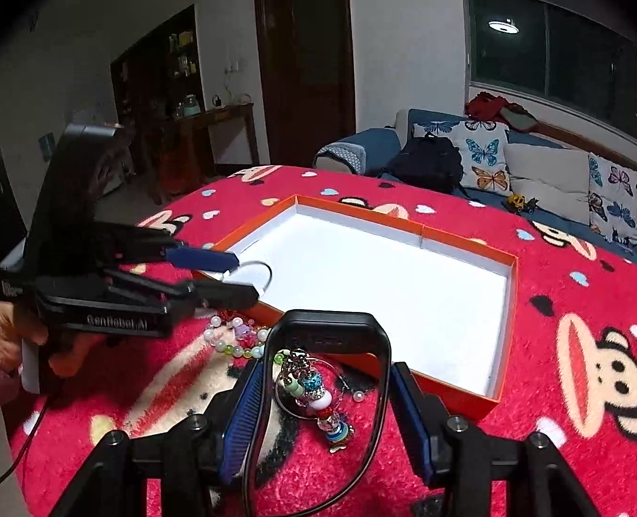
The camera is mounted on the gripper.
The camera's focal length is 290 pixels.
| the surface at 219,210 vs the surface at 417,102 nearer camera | The surface at 219,210. |
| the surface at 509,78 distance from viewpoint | 171 centimetres. |
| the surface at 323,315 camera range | 13 centimetres. |
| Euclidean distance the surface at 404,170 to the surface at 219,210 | 118 centimetres. |
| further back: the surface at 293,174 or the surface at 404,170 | The surface at 404,170. |
